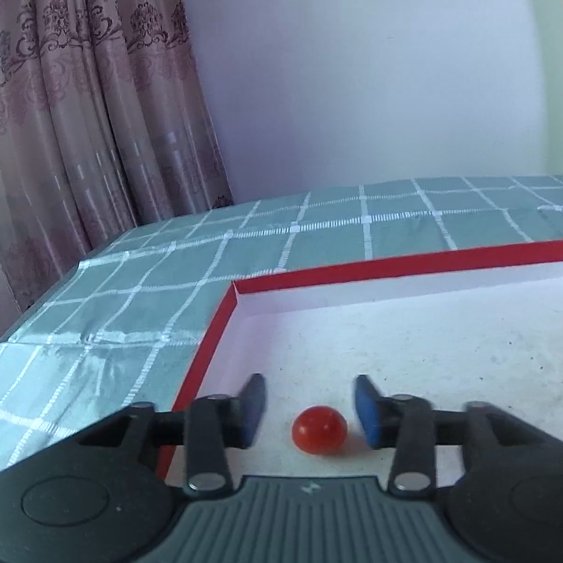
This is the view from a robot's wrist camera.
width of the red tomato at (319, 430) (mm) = 27
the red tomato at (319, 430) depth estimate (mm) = 155
